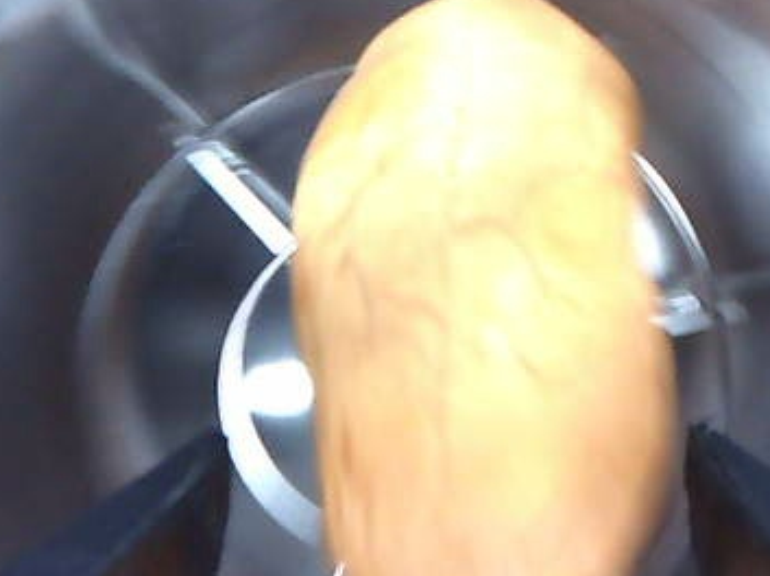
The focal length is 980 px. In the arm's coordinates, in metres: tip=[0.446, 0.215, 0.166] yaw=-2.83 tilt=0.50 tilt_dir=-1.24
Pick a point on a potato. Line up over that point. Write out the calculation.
Potato: at (485, 350)
Spot straight below the gripper: (464, 462)
Error right in the image ≈ 0.001 m
Error up in the image ≈ 0.014 m
Image right, in the arm's axes = (cos(yaw), sin(yaw)) = (cos(-2.83), sin(-2.83)) = (-0.952, -0.307)
Image up, in the arm's axes = (-sin(yaw), cos(yaw)) = (0.307, -0.952)
Move = error right × image right + error up × image up = 0.001 × (-0.952, -0.307) + 0.014 × (0.307, -0.952) = (0.003, -0.014) m
Target = tip + move = (0.446, 0.215) + (0.003, -0.014) = (0.449, 0.201) m
Distance to move = √(0.003² + (-0.014)²) = 0.014 m
Lined up to begin with (within 0.02 m)? 0.014 < 0.02, so yes
